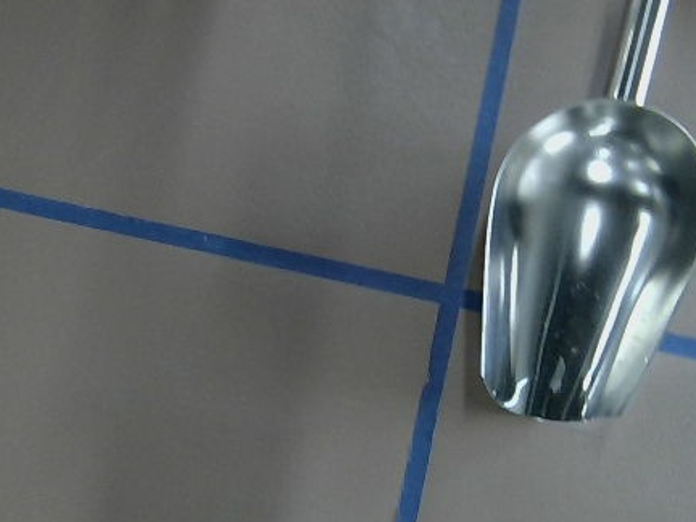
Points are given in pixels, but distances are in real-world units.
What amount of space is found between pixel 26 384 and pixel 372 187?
0.647ft

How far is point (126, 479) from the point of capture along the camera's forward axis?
353mm

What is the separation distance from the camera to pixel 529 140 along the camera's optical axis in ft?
1.114

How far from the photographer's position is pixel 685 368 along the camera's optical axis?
36.8cm

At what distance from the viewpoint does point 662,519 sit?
0.357 metres

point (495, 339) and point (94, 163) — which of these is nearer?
point (495, 339)

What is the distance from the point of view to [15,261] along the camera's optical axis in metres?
0.368

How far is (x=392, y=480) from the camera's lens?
0.356m

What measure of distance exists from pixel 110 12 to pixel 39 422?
213 mm

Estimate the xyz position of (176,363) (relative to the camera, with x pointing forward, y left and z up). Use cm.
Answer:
(36.2, 8.4, -5.0)

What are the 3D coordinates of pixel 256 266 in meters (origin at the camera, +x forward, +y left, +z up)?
(0.371, 0.046, -0.003)

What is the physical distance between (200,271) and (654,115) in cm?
22.2

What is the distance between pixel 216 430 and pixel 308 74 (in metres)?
0.186

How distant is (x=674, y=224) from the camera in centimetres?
34.1

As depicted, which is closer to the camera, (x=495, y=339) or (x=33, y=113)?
(x=495, y=339)

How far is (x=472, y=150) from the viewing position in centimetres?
38.3

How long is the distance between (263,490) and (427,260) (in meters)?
0.138

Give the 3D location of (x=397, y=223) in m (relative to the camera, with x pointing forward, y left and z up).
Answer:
(0.376, -0.025, 0.019)

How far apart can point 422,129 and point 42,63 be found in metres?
0.199

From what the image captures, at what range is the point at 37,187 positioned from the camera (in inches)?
14.73
